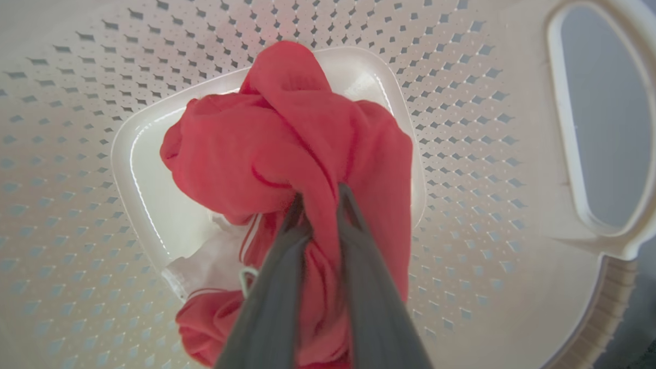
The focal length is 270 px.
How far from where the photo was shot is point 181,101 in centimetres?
21.5

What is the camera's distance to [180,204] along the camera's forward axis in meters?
0.244

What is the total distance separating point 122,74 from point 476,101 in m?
0.227

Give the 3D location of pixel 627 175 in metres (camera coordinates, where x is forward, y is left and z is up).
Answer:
(0.116, -0.138, 0.004)

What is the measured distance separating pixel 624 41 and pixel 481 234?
0.143 m

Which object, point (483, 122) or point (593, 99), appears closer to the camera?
point (593, 99)

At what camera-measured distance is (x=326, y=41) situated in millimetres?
197

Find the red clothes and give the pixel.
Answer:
(278,134)

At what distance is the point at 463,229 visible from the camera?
0.220 meters

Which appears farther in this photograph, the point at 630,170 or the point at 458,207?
the point at 458,207

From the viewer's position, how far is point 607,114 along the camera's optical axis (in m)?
0.117

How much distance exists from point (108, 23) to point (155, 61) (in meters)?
0.042

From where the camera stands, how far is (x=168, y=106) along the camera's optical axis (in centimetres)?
21.5

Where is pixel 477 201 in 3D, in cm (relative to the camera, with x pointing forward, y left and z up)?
(20.8, -11.6, -1.4)

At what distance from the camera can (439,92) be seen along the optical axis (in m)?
0.207

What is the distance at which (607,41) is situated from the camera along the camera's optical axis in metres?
0.105

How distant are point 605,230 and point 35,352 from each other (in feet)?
0.964
